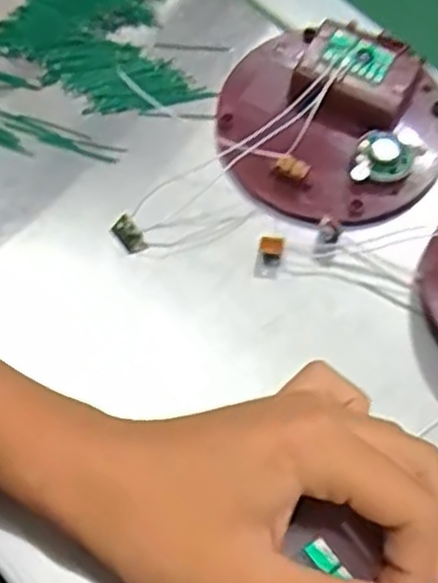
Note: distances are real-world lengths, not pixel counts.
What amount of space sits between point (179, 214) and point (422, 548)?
0.206m

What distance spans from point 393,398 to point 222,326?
0.086m

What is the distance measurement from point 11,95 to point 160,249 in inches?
5.06

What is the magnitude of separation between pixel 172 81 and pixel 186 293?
0.431ft

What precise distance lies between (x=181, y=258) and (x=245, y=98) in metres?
0.097

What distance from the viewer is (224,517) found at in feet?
0.772

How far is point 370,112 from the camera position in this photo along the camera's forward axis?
1.264 feet

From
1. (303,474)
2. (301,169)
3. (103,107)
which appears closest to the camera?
(303,474)

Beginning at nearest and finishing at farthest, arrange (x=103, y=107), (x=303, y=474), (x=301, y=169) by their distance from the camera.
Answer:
(x=303, y=474) < (x=301, y=169) < (x=103, y=107)

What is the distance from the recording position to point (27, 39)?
0.426 meters

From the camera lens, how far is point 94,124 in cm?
40.6

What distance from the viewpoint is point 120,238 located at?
0.366 metres

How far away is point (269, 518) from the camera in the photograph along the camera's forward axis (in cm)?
24.0

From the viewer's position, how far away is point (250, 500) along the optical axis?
0.778 ft

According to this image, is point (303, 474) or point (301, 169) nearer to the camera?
point (303, 474)

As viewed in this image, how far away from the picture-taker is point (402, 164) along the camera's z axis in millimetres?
374

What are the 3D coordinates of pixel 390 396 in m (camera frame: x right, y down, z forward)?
(0.078, 0.048, 0.328)

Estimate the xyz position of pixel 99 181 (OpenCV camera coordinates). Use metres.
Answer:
(-0.062, -0.057, 0.384)

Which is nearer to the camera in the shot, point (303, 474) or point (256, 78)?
point (303, 474)

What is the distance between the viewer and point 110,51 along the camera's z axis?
41.6cm

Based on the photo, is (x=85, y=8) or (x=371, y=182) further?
(x=85, y=8)

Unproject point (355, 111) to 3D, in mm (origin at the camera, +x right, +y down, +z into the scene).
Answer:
(72, -93, 386)

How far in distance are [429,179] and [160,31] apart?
17.9 centimetres
